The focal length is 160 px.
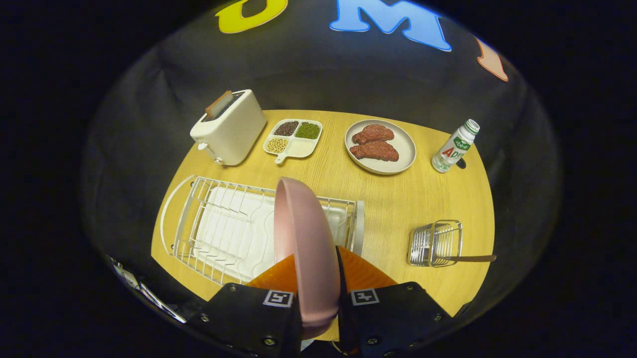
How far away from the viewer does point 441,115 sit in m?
0.416

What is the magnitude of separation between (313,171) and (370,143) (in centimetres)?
17.3

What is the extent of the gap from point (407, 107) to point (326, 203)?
0.454m

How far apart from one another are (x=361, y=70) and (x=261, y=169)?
1.458 ft

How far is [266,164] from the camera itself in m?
0.415

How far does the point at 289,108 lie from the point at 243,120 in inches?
9.14

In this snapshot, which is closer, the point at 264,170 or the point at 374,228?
the point at 374,228

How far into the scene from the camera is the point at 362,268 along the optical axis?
0.097 metres

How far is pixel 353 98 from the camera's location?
0.461 m

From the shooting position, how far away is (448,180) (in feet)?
1.162

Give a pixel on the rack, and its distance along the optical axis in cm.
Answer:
(223, 223), 33.8 cm

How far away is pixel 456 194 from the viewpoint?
33.3 centimetres

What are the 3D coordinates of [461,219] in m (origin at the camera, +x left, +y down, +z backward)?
(-0.351, 0.098, -0.298)

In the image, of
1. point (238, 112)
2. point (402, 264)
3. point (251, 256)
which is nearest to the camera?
point (402, 264)

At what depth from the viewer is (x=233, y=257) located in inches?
11.64

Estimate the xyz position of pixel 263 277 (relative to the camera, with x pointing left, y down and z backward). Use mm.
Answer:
(39, 68, -84)

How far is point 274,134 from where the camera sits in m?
0.452

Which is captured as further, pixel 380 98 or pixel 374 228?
pixel 380 98
